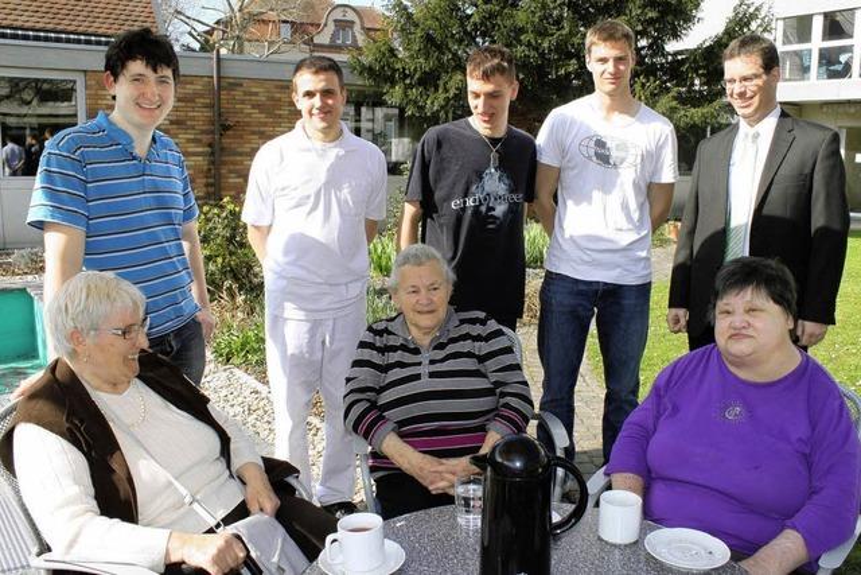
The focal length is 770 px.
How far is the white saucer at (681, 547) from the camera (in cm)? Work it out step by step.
Opposite edges: (643, 541), (730, 558)
Real size: about 21.0 cm
Size in pixels = sqrt((730 - 643)^2 + (558 - 541)^2) = 89 px
Depth = focal length * real size / size in pixels = 770 * 21.0 / 89 = 181.7 cm
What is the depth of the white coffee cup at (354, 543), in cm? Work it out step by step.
Opposite edges: (354, 512), (354, 574)
Real size: about 13.7 cm
Size in pixels = 574 - 512 = 62 px
Depth = focal length * real size / size in pixels = 770 * 13.7 / 62 = 170.1 cm
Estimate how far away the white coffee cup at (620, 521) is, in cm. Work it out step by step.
Opposite edges: (619, 490), (619, 545)
Real size: about 13.5 cm
Size in pixels = 545 - 490 = 55 px
Depth = focal length * real size / size in pixels = 770 * 13.5 / 55 = 189.0 cm
